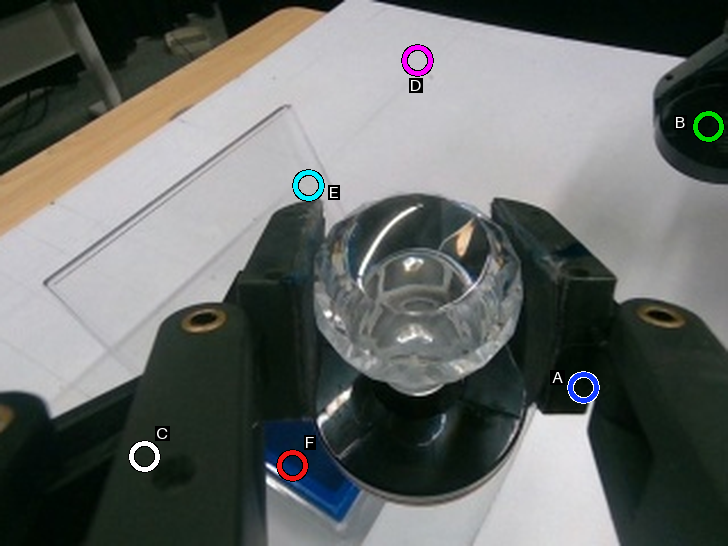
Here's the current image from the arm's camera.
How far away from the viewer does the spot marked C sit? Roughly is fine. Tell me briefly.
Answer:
Looks like 5cm.
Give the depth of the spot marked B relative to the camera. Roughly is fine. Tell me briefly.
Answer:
Approximately 21cm.
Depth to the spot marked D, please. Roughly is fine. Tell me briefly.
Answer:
Roughly 47cm.
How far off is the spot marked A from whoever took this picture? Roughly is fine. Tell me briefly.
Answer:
9cm.
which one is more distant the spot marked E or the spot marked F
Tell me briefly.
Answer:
Farther: the spot marked E
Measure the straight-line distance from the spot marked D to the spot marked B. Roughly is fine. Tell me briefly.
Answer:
31cm
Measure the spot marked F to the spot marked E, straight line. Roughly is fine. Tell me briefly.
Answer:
Somewhere around 14cm.
